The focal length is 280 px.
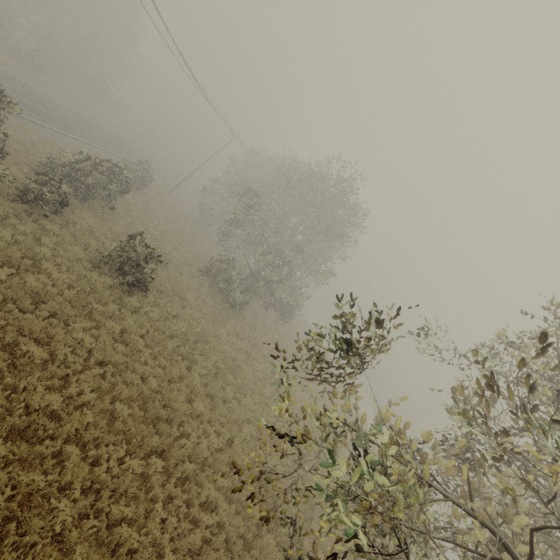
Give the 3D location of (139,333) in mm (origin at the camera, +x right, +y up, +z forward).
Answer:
(-6144, -2354, 12250)

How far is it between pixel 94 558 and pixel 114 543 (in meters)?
0.40

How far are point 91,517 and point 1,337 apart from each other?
5.51 m

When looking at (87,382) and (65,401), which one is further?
(87,382)

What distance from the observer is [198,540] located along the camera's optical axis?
25.5ft

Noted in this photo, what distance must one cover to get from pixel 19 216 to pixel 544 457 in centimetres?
1718

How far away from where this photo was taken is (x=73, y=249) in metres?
12.7

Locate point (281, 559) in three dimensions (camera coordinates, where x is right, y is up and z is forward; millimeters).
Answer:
(42, -9009, 9023)

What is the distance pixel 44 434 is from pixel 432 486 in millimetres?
8637

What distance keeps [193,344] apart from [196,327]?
1041 mm

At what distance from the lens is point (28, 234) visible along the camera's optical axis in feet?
37.1

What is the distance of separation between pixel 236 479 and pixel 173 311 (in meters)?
8.88

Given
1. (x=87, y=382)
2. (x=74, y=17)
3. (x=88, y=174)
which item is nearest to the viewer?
(x=87, y=382)

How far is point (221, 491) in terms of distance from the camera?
9.88m

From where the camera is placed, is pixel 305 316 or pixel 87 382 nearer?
pixel 87 382

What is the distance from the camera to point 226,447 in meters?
11.1

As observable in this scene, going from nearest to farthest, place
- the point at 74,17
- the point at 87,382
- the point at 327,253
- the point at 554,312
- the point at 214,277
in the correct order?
the point at 554,312, the point at 87,382, the point at 214,277, the point at 327,253, the point at 74,17

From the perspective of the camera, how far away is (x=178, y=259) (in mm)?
22453

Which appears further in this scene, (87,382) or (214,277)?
(214,277)

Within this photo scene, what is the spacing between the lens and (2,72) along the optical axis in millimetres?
22891

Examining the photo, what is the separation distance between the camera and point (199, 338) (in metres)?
15.4
